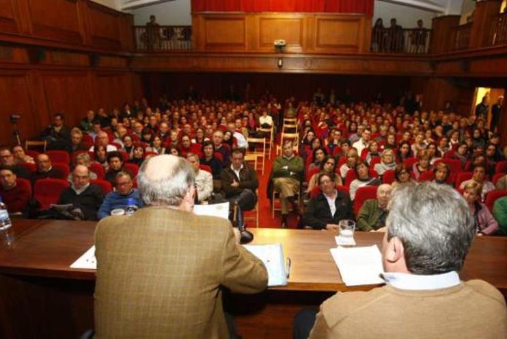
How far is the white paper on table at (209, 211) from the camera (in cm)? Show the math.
Endpoints: (193, 210), (229, 210)
Real span ≈ 25.4 cm
Apparent span = 229 - 193 = 36 px
Focal length ≈ 320 px
Depth = focal length * real span / apparent span = 320 * 25.4 / 36 = 225.8 cm
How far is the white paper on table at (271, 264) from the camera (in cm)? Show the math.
Endpoints: (258, 244), (284, 285)
Real span ≈ 27.8 cm
Apparent span = sqrt((284 - 258)^2 + (285 - 244)^2) = 49 px
Depth = focal length * real span / apparent span = 320 * 27.8 / 49 = 181.6 cm
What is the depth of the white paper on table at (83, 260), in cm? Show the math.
Endpoints: (69, 266), (96, 266)
Real span ≈ 15.3 cm
Apparent span = 96 - 69 = 27 px
Depth = focal length * real span / apparent span = 320 * 15.3 / 27 = 181.3 cm
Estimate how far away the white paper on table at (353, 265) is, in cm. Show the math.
Endpoints: (333, 260), (382, 260)
Real span ≈ 27.8 cm
Apparent span = 382 - 333 = 49 px
Depth = focal length * real span / apparent span = 320 * 27.8 / 49 = 181.6 cm
